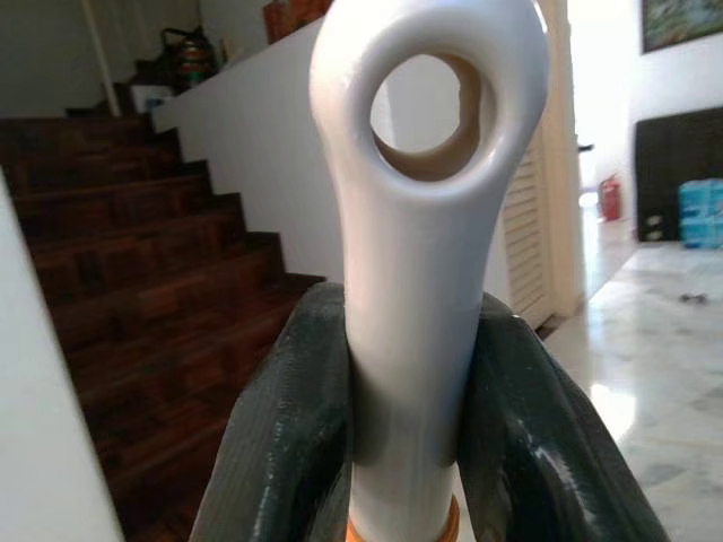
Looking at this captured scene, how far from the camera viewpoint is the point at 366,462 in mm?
76

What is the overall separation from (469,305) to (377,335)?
0.014 meters

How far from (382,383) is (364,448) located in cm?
1.4

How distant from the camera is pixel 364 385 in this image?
69 mm

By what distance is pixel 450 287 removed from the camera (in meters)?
0.063

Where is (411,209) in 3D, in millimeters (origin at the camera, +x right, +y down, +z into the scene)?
(6, -7, 59)

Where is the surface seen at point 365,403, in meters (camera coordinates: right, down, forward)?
(0.000, 0.021, 0.070)

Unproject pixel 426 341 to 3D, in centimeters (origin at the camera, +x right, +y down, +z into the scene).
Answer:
(0.9, 1.1, 6.6)

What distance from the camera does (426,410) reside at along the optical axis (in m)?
0.072

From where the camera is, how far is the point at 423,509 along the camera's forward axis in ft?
0.282

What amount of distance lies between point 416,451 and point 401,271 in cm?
3.4

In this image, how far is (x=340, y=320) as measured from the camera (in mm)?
72

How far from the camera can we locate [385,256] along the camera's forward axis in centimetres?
6.2

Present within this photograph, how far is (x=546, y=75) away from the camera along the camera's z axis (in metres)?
0.069

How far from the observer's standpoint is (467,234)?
2.40 inches
